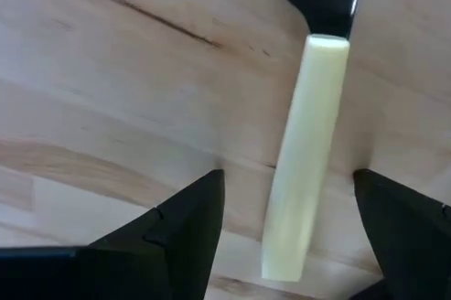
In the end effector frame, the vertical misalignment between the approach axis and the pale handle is 1.9 centimetres up.
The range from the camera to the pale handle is 8.8 centimetres.
